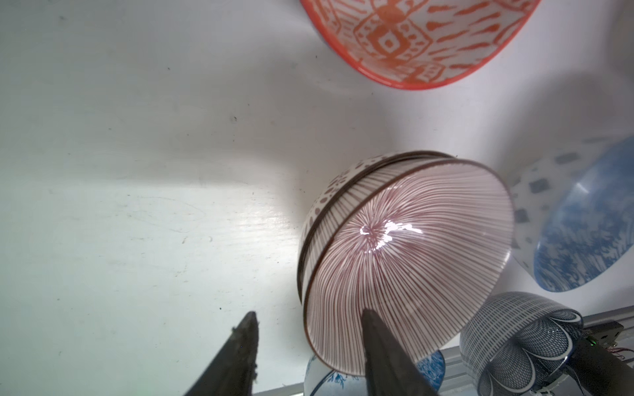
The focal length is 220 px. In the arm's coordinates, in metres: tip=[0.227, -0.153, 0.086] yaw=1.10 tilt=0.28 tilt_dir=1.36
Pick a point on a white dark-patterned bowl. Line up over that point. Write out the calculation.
White dark-patterned bowl: pixel (406, 249)
Going straight down, the gripper lands at: (312, 320)
Error right in the image: about 0.077 m
Error up in the image: about -0.008 m (as if seen from straight overhead; perspective puts the point's pixel above the landing spot)
Image right, in the arm's axes = (cos(yaw), sin(yaw)) = (cos(1.10), sin(1.10)) = (0.454, 0.891)
Image up, in the arm's axes = (-sin(yaw), cos(yaw)) = (-0.891, 0.454)
Move = error right * image right + error up * image up = 0.077 * (0.454, 0.891) + (-0.008) * (-0.891, 0.454) = (0.042, 0.065) m
Goal = tip + move = (0.227, -0.153) + (0.042, 0.065) = (0.269, -0.088) m
Length of the move = sqrt(0.042^2 + 0.065^2) = 0.077 m
Lined up to begin with (within 0.02 m)? 0.077 >= 0.02, so no
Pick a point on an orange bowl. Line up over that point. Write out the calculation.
Orange bowl: pixel (417, 44)
Going straight down, the gripper lands at: (312, 320)
Error right in the image: about 0.069 m
Error up in the image: about 0.106 m
Image right, in the arm's axes = (cos(yaw), sin(yaw)) = (cos(1.10), sin(1.10)) = (0.454, 0.891)
Image up, in the arm's axes = (-sin(yaw), cos(yaw)) = (-0.891, 0.454)
Move = error right * image right + error up * image up = 0.069 * (0.454, 0.891) + 0.106 * (-0.891, 0.454) = (-0.063, 0.110) m
Goal = tip + move = (0.227, -0.153) + (-0.063, 0.110) = (0.164, -0.043) m
Length of the move = sqrt((-0.063)^2 + 0.110^2) = 0.127 m
Lined up to begin with (within 0.02 m)? 0.127 >= 0.02, so no
